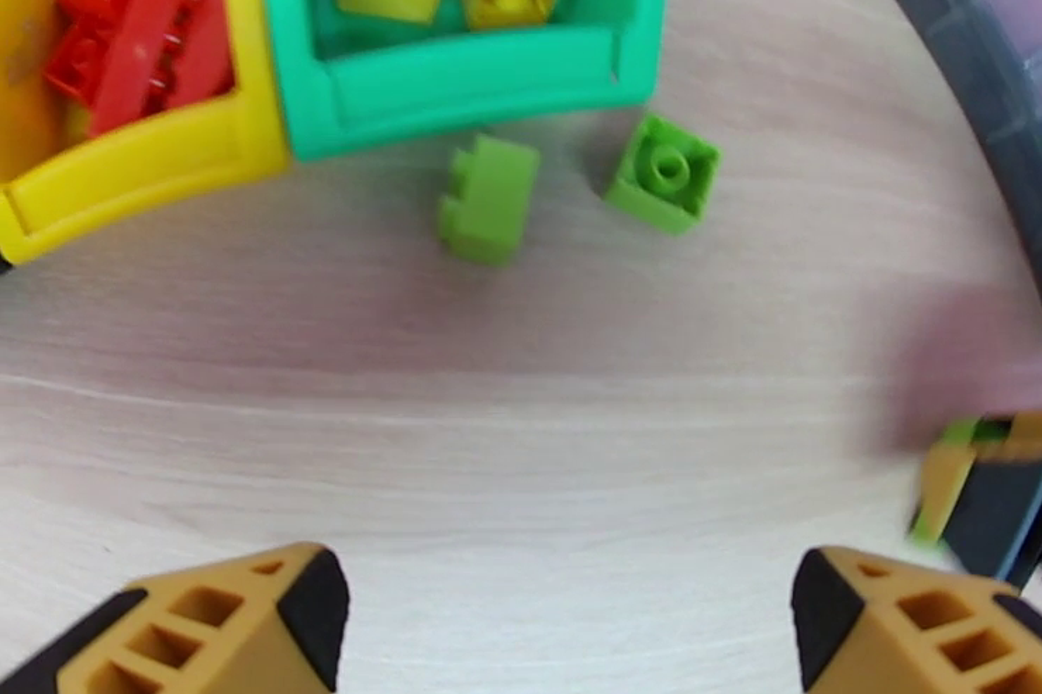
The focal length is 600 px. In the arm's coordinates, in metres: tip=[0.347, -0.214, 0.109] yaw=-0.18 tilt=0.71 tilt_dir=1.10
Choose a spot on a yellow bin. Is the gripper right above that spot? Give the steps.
Yellow bin: at (230, 131)
Where the gripper would land: (495, 495)
Error right in the picture ~ -0.088 m
Error up in the picture ~ 0.104 m
Picture right, in the arm's axes = (cos(yaw), sin(yaw)) = (cos(-0.18), sin(-0.18)) = (0.984, -0.179)
Picture up, in the arm's axes = (-sin(yaw), cos(yaw)) = (0.179, 0.984)
Move = error right * picture right + error up * picture up = -0.088 * (0.984, -0.179) + 0.104 * (0.179, 0.984) = (-0.068, 0.118) m
Target = tip + move = (0.347, -0.214) + (-0.068, 0.118) = (0.279, -0.096) m
Distance to move = sqrt((-0.068)**2 + 0.118**2) = 0.136 m
Lined up (within 0.02 m)? 0.136 >= 0.02, so no
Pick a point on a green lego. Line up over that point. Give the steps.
Green lego: at (668, 169)
Where the gripper would land: (495, 495)
Error right in the picture ~ 0.056 m
Error up in the picture ~ 0.112 m
Picture right, in the arm's axes = (cos(yaw), sin(yaw)) = (cos(-0.18), sin(-0.18)) = (0.984, -0.179)
Picture up, in the arm's axes = (-sin(yaw), cos(yaw)) = (0.179, 0.984)
Move = error right * picture right + error up * picture up = 0.056 * (0.984, -0.179) + 0.112 * (0.179, 0.984) = (0.075, 0.100) m
Target = tip + move = (0.347, -0.214) + (0.075, 0.100) = (0.422, -0.114) m
Distance to move = sqrt(0.075**2 + 0.100**2) = 0.125 m
Already lined up (within 0.02 m)? 0.125 >= 0.02, so no
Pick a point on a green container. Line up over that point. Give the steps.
Green container: at (362, 80)
Where the gripper would land: (495, 495)
Error right in the picture ~ -0.048 m
Error up in the picture ~ 0.119 m
Picture right, in the arm's axes = (cos(yaw), sin(yaw)) = (cos(-0.18), sin(-0.18)) = (0.984, -0.179)
Picture up, in the arm's axes = (-sin(yaw), cos(yaw)) = (0.179, 0.984)
Move = error right * picture right + error up * picture up = -0.048 * (0.984, -0.179) + 0.119 * (0.179, 0.984) = (-0.026, 0.126) m
Target = tip + move = (0.347, -0.214) + (-0.026, 0.126) = (0.321, -0.088) m
Distance to move = sqrt((-0.026)**2 + 0.126**2) = 0.129 m
Already lined up (within 0.02 m)? 0.129 >= 0.02, so no
